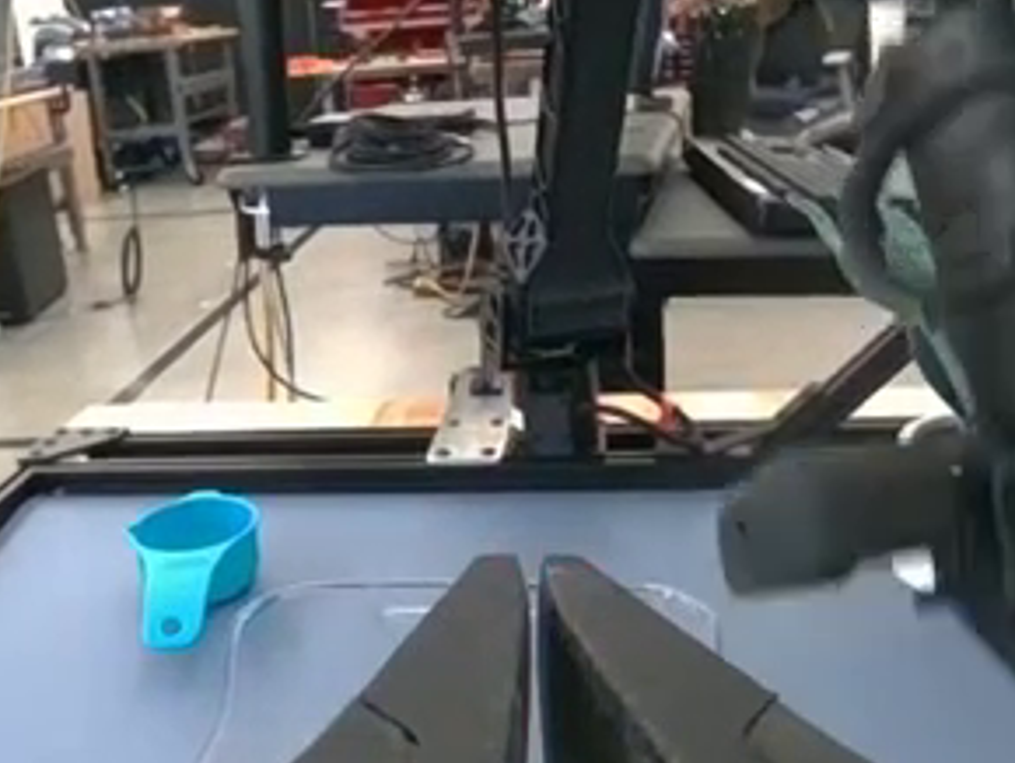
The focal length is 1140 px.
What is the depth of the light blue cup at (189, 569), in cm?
68.4
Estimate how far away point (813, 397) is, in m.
0.77
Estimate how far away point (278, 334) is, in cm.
167.7
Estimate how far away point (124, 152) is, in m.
5.47
